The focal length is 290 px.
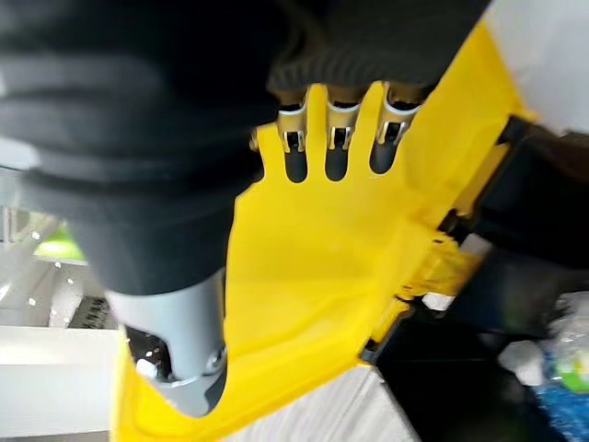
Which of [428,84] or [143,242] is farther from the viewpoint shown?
[428,84]

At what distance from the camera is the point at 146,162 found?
5.1cm

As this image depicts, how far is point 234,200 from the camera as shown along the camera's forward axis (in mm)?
68

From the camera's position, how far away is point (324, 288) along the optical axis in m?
0.280

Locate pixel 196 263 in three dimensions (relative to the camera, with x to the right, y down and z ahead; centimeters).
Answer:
(-2.0, 0.7, 6.7)

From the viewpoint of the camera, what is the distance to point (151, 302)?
0.070 metres

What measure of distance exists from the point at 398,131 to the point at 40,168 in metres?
0.139

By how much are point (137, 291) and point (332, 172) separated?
13.4 centimetres

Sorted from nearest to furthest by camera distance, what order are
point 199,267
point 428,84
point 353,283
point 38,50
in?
point 38,50
point 199,267
point 428,84
point 353,283

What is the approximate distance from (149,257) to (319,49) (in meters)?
0.061

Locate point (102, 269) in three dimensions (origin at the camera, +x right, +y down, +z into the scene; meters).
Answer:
(-0.041, 0.008, 0.067)

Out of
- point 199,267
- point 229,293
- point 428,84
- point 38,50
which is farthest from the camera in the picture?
point 229,293

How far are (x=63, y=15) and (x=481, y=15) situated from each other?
8.1 centimetres

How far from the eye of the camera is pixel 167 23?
41mm

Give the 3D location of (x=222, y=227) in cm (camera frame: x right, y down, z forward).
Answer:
(-1.4, -0.2, 6.9)

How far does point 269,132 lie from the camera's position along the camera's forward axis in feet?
0.600

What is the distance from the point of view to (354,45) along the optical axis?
6.9 centimetres

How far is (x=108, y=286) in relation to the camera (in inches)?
2.76

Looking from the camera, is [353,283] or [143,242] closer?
[143,242]

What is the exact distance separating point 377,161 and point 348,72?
9.1 centimetres

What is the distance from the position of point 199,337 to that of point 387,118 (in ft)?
0.396

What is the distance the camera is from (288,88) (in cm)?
8.1

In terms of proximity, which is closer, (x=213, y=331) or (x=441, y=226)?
(x=213, y=331)
